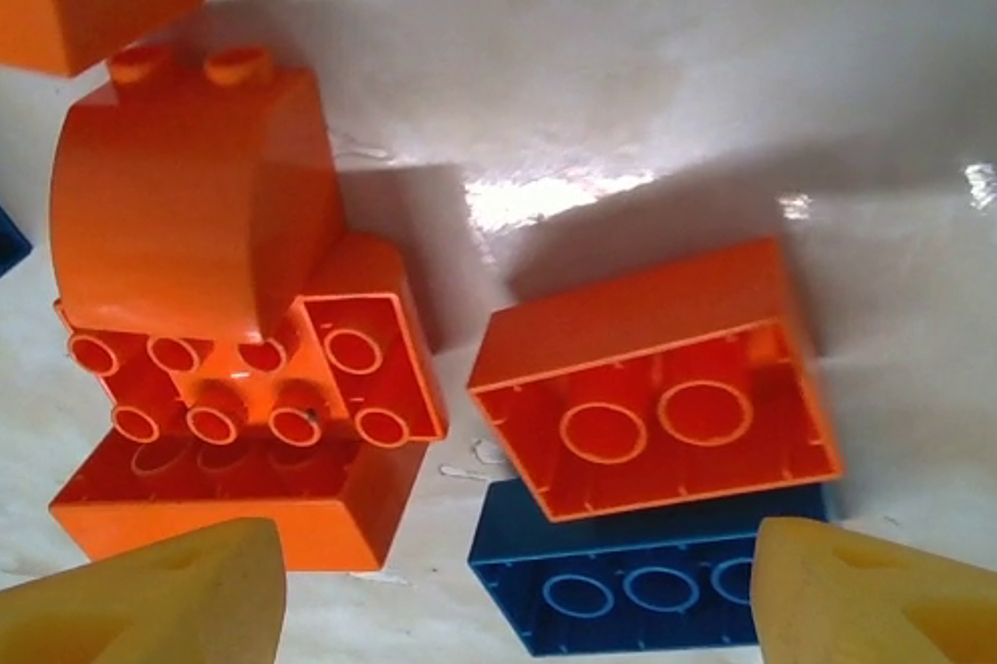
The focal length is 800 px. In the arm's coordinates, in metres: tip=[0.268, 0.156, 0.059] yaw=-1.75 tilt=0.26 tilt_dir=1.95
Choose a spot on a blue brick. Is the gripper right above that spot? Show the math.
Blue brick: pixel (645, 592)
Where the gripper would land: (561, 390)
Offset right in the picture ≈ 0.017 m
Offset up in the picture ≈ -0.048 m
Picture right, in the arm's axes = (cos(yaw), sin(yaw)) = (cos(-1.75), sin(-1.75)) = (-0.178, -0.984)
Picture up, in the arm's axes = (-sin(yaw), cos(yaw)) = (0.984, -0.178)
Move = offset right × picture right + offset up × picture up = 0.017 × (-0.178, -0.984) + (-0.048) × (0.984, -0.178) = (-0.050, -0.008) m
Goal = tip + move = (0.268, 0.156) + (-0.050, -0.008) = (0.218, 0.148) m
Distance to move = √((-0.050)² + (-0.008)²) = 0.051 m
Lined up (within 0.02 m)? 0.051 ≥ 0.02, so no
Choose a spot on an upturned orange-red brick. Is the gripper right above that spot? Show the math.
Upturned orange-red brick: pixel (655, 395)
Where the gripper would land: (561, 390)
Offset right in the picture ≈ 0.013 m
Offset up in the picture ≈ -0.001 m
Picture right, in the arm's axes = (cos(yaw), sin(yaw)) = (cos(-1.75), sin(-1.75)) = (-0.178, -0.984)
Picture up, in the arm's axes = (-sin(yaw), cos(yaw)) = (0.984, -0.178)
Move = offset right × picture right + offset up × picture up = 0.013 × (-0.178, -0.984) + (-0.001) × (0.984, -0.178) = (-0.003, -0.013) m
Goal = tip + move = (0.268, 0.156) + (-0.003, -0.013) = (0.265, 0.143) m
Distance to move = √((-0.003)² + (-0.013)²) = 0.013 m
Lined up (within 0.02 m)? 0.013 < 0.02, so yes
